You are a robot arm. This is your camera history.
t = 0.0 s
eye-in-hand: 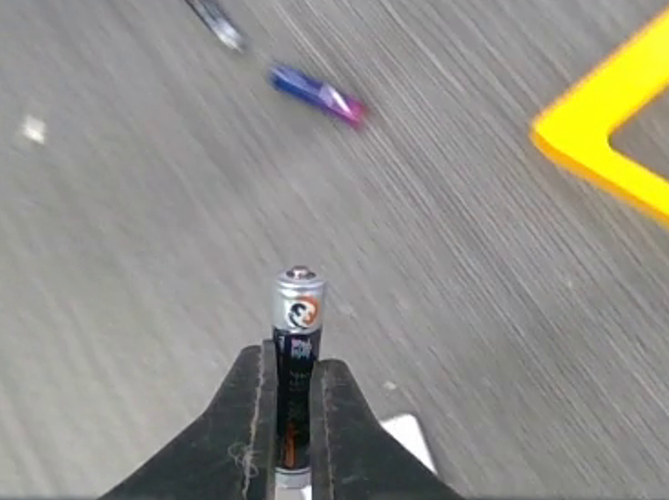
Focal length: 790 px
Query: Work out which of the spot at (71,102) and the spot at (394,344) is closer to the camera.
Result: spot at (394,344)
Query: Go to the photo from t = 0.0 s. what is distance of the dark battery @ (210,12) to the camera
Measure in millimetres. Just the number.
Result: 346
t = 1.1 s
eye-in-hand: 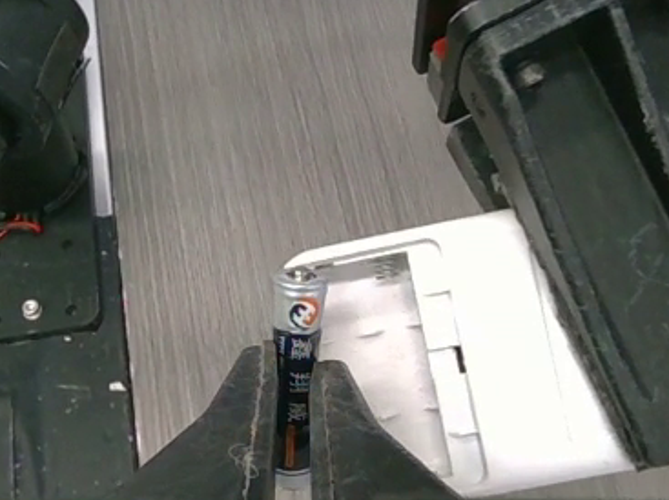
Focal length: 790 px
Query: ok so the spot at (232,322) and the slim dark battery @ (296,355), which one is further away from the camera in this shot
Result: spot at (232,322)
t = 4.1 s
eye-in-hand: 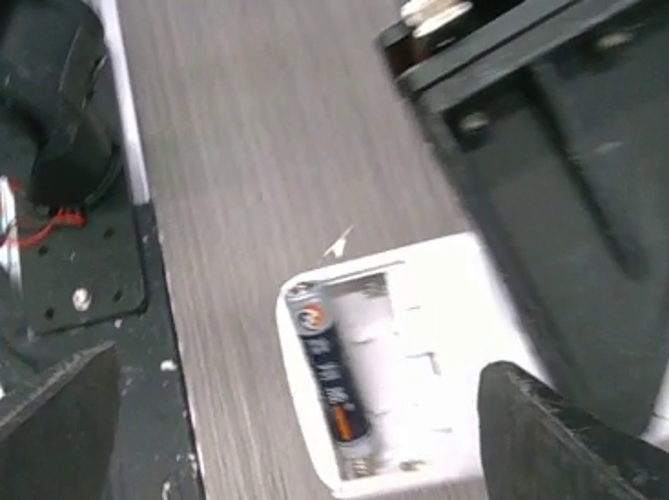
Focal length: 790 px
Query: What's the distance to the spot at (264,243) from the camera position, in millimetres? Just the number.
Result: 453
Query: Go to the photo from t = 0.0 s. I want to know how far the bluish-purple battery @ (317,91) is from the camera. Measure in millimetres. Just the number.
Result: 327
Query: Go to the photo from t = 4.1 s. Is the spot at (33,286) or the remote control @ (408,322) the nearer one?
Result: remote control @ (408,322)
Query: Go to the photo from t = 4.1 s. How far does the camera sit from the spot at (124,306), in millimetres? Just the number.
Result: 435
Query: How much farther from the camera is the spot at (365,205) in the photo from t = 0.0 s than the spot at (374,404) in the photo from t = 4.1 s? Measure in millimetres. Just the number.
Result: 144
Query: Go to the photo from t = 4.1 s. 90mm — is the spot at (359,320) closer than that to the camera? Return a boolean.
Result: false
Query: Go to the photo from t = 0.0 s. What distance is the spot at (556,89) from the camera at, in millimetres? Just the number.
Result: 320
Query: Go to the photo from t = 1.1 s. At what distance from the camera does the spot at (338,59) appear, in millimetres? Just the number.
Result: 512
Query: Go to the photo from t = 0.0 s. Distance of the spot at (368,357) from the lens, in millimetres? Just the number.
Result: 308
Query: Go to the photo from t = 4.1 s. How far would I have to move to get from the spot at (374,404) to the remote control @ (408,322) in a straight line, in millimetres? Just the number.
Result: 20
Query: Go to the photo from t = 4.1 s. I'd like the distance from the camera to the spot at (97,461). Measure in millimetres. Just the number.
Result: 130
